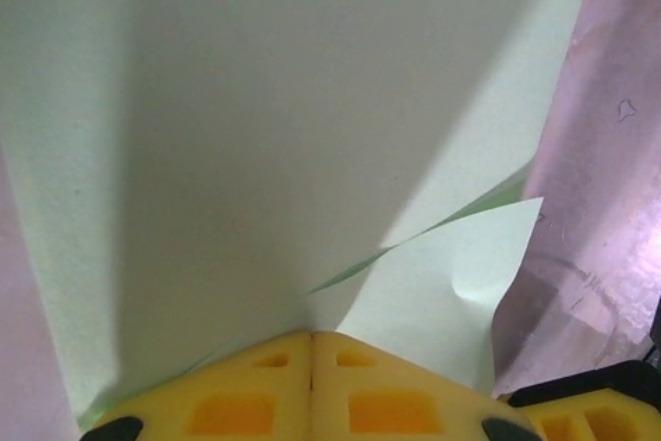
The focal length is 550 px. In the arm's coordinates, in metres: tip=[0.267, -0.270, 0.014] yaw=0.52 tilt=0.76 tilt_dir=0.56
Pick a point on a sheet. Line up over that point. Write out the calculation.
Sheet: pixel (289, 71)
Spot straight below the gripper: (304, 355)
Error right in the picture ~ -0.004 m
Error up in the picture ~ 0.051 m
Picture right, in the arm's axes = (cos(yaw), sin(yaw)) = (cos(0.52), sin(0.52)) = (0.868, 0.497)
Picture up, in the arm's axes = (-sin(yaw), cos(yaw)) = (-0.497, 0.868)
Move = error right * picture right + error up * picture up = -0.004 * (0.868, 0.497) + 0.051 * (-0.497, 0.868) = (-0.029, 0.042) m
Goal = tip + move = (0.267, -0.270) + (-0.029, 0.042) = (0.238, -0.228) m
Length of the move = sqrt((-0.029)**2 + 0.042**2) = 0.051 m
Already lined up (within 0.02 m)? 0.051 >= 0.02, so no
